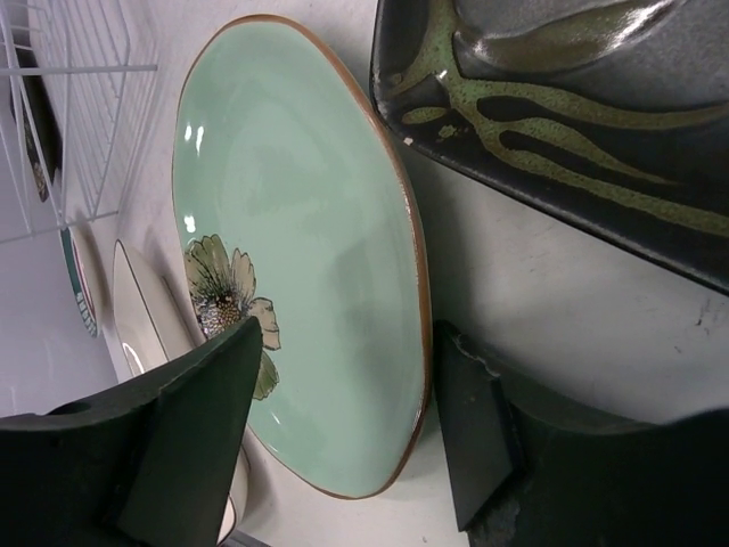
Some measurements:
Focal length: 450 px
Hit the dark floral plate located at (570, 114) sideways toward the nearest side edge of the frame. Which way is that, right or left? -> right
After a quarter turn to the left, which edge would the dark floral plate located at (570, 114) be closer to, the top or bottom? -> top
